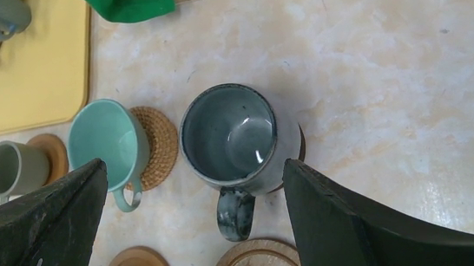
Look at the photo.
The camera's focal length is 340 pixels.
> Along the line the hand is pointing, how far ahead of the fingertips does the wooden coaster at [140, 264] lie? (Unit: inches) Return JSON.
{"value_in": 1.3}
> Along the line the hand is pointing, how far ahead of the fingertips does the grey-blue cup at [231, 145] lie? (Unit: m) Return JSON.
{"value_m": 0.118}
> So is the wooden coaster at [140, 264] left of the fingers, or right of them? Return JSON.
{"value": "left"}
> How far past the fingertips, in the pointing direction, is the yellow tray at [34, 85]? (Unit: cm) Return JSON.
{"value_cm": 27.2}
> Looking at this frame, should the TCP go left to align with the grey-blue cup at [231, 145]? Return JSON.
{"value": false}
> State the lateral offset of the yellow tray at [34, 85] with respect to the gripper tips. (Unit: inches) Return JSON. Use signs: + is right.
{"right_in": -9.6}
